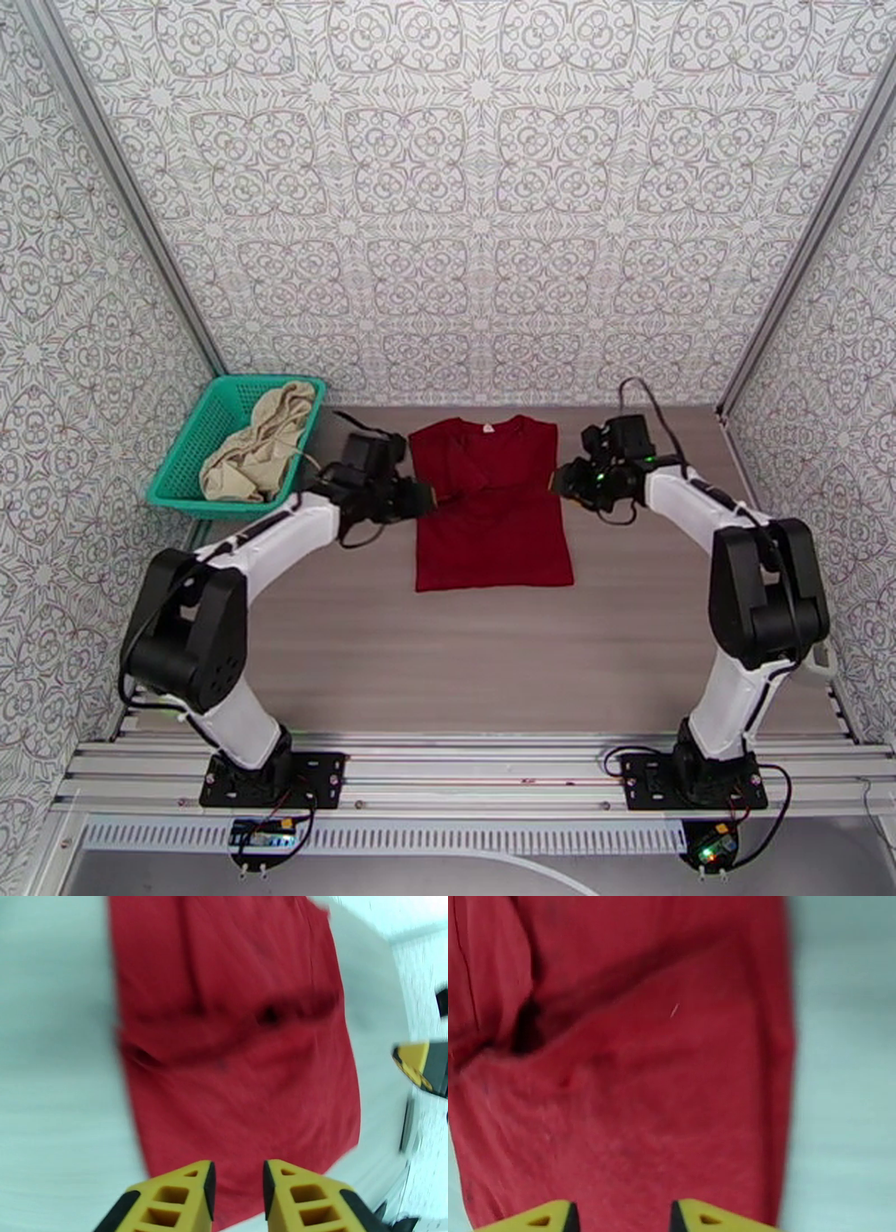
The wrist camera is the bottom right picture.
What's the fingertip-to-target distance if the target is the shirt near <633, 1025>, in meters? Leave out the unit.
0.11
